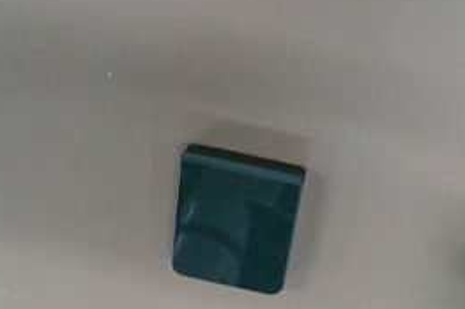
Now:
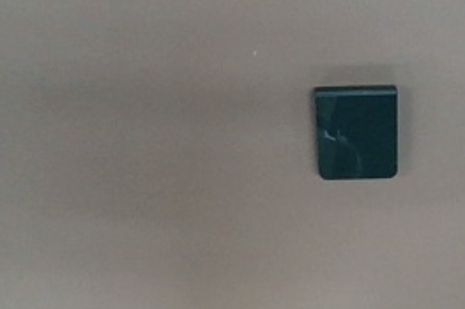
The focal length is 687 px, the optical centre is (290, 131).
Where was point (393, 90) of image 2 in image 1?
[300, 175]
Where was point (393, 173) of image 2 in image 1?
[277, 289]
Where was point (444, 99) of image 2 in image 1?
[372, 204]
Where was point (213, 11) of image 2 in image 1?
out of view
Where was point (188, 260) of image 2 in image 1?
out of view
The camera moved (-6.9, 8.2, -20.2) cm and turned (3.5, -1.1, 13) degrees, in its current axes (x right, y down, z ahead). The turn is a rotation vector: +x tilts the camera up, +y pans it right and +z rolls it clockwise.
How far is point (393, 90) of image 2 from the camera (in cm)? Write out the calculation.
Match in image 1: (300, 175)
Lens distortion: small
With the camera's turn undone = (300, 175) rotated by (-3.5, 1.1, -13) degrees = (328, 212)
Shift in y = 212 - 90 = 122 px
Pixels from centre = 212 - 131 = 81 px
Depth = (focal length × move down - pixels from centre × move ahead) / shift = (687 × 8.2 - 81 × (-20.2)) / 122 = (5633.4 - (-1636.2)) / 122 = 7269.6 / 122 = 59.6 cm
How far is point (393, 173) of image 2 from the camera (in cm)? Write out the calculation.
Match in image 1: (277, 289)
Lens distortion: small
With the camera's turn undone = (277, 289) rotated by (-3.5, 1.1, -13) degrees = (331, 331)
Shift in y = 331 - 173 = 158 px
Pixels from centre = 331 - 131 = 200 px
Depth = (focal length × move down - pixels from centre × move ahead) / shift = (687 × 8.2 - 200 × (-20.2)) / 158 = (5633.4 - (-4040)) / 158 = 9673.4 / 158 = 61.2 cm
